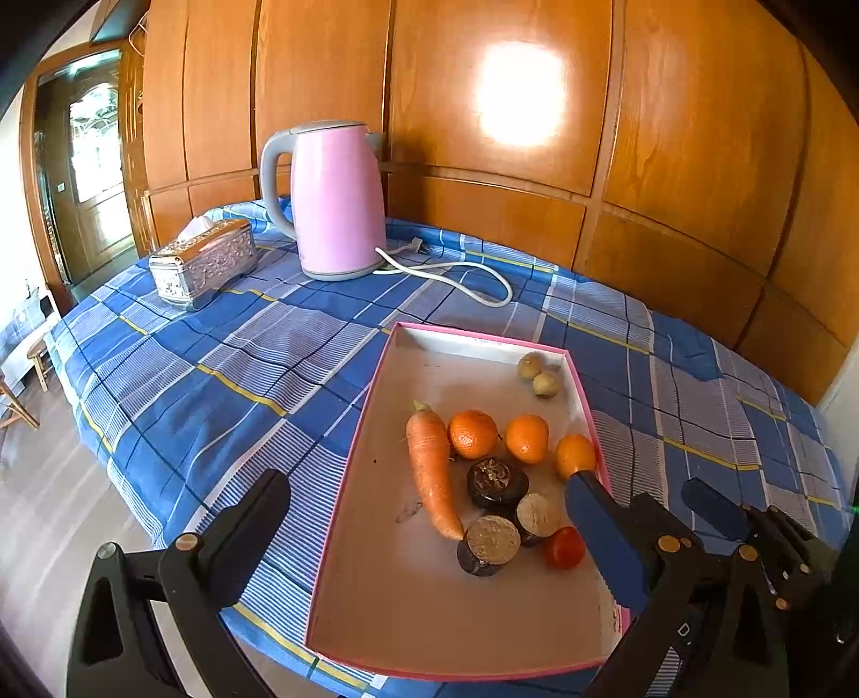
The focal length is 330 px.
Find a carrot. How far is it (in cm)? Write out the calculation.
Pixel: (424, 430)
Edges: (413, 474), (448, 468)
Apparent span = √((448 - 413)² + (474 - 468)²) = 36 px
True span ≈ 2.4 cm
Distance = focal length · true span / apparent span = 330 · 2.4 / 36 = 22.0 cm
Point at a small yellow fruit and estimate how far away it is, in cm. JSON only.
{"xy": [532, 362], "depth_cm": 32.1}
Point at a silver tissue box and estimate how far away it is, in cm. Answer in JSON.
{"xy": [189, 270], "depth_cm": 37.9}
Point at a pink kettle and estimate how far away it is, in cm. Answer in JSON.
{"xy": [338, 206], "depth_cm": 40.8}
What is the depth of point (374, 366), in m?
0.330
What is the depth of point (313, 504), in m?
0.219
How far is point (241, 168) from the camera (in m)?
0.638
